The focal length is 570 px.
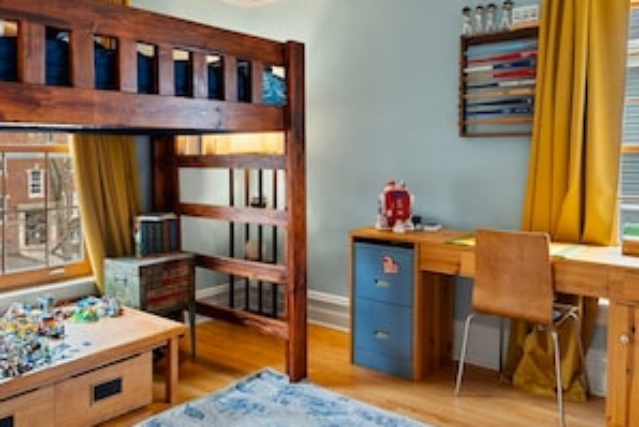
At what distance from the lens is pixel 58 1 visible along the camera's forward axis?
1.73 m

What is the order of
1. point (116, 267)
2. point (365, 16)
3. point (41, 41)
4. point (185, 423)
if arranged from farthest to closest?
point (365, 16), point (116, 267), point (185, 423), point (41, 41)

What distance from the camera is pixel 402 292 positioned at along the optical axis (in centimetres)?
326

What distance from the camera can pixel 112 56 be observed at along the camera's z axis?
6.51ft

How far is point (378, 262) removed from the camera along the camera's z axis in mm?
3312

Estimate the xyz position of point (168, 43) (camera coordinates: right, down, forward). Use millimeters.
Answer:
(-608, -676, 2132)

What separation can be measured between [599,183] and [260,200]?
2.03 metres

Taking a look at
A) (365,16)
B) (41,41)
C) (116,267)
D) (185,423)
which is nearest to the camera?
(41,41)

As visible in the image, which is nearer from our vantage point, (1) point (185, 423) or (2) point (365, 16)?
(1) point (185, 423)

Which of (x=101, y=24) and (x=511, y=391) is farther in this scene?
(x=511, y=391)

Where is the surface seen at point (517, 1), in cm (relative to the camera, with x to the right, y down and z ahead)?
(109, -121, 327)

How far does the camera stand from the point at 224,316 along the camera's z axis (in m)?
3.32

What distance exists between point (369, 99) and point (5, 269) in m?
2.52

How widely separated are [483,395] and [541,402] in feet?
0.88

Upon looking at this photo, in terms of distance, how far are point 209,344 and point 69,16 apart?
98.0 inches

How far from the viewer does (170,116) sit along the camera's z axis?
2.21 meters

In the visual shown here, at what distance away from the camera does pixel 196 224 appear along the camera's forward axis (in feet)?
14.0

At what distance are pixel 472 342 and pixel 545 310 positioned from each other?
0.86 m

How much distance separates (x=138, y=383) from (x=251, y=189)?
1866mm

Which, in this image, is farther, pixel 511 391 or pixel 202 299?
pixel 202 299

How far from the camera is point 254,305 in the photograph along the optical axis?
4394 mm

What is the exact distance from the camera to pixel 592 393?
3.30 meters

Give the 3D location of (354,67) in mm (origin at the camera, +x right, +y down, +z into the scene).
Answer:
(221, -1021, 3903)
